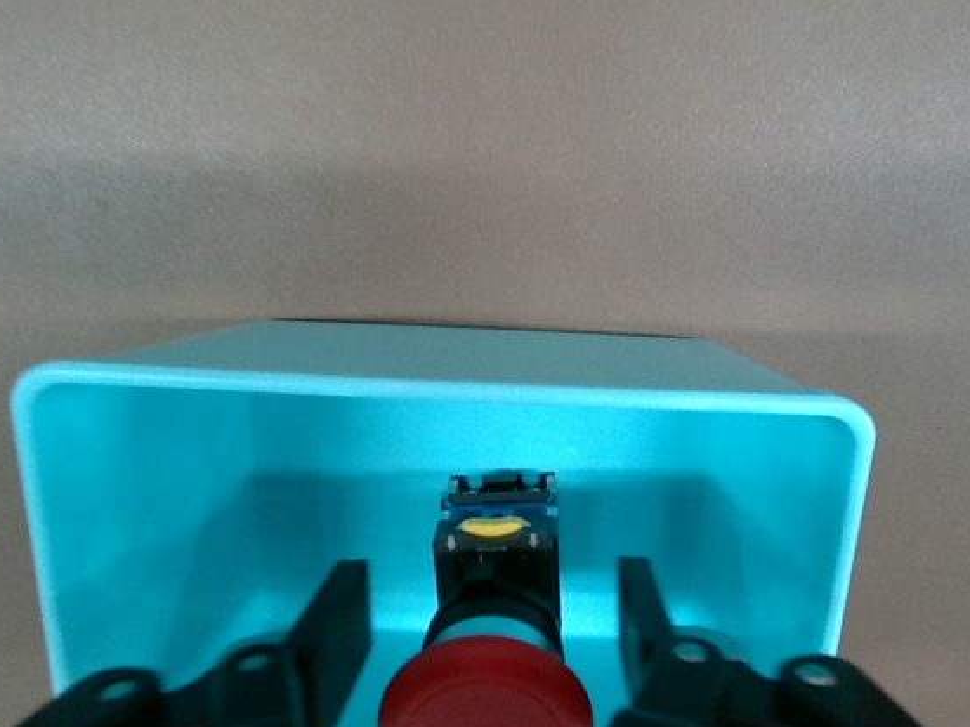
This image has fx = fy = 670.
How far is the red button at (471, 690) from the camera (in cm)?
11.9
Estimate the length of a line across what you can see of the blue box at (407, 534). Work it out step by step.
Actual size ≈ 14.4 cm
Edge pixels: (31, 520), (854, 551)
Size in pixels = √((854 − 31)² + (551 − 520)²) = 824 px
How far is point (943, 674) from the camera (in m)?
0.21
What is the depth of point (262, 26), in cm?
16.4
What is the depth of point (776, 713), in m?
0.10
